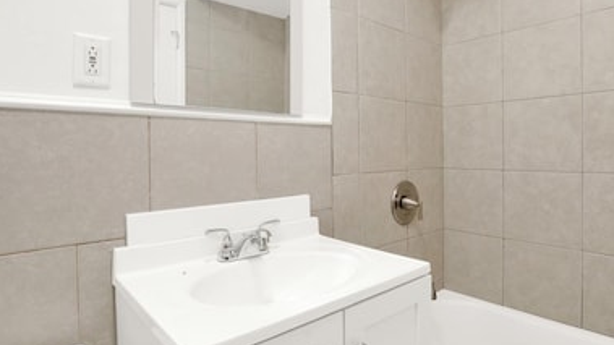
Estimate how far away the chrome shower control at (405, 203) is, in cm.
162.1
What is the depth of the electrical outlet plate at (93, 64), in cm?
85.2
